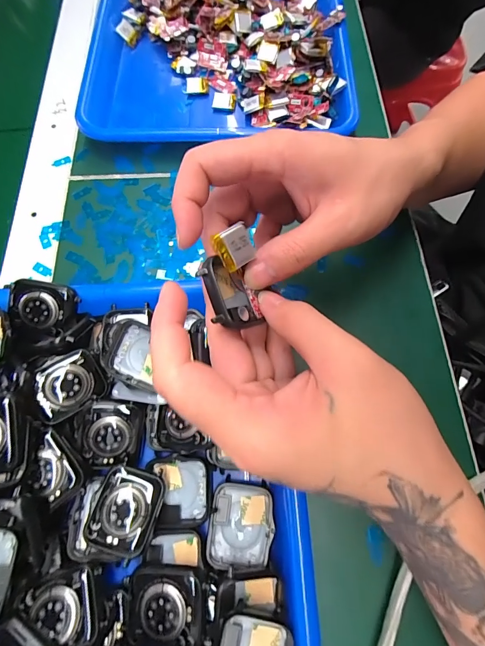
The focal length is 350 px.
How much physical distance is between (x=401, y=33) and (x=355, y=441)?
782 mm

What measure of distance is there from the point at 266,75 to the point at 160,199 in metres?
0.156

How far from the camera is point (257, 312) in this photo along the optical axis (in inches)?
7.04

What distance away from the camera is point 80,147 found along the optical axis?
311 millimetres

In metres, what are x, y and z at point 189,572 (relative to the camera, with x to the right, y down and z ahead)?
(-0.028, 0.134, 0.205)

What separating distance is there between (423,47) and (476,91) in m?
0.535

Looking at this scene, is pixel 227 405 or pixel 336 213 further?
pixel 336 213

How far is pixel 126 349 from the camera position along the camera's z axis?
0.763ft

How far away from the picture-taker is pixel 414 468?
13.5cm

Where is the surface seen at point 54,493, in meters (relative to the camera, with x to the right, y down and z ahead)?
(-0.107, 0.096, 0.214)

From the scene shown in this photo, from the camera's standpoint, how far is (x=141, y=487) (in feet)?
0.718

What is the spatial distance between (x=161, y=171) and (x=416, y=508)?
0.302 metres

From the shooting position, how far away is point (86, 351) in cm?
23.6

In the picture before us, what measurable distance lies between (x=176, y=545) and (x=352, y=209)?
8.62 inches

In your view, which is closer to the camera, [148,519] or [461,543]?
[461,543]

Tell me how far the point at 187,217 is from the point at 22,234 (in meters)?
0.197

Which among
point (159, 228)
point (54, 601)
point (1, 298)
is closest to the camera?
point (54, 601)

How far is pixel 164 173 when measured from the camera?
304 mm

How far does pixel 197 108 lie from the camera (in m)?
0.316

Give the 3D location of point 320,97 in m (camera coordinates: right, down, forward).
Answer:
(0.072, -0.207, 0.293)

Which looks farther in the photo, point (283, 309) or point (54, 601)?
point (54, 601)

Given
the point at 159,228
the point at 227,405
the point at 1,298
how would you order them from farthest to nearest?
1. the point at 159,228
2. the point at 1,298
3. the point at 227,405

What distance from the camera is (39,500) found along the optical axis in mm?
210
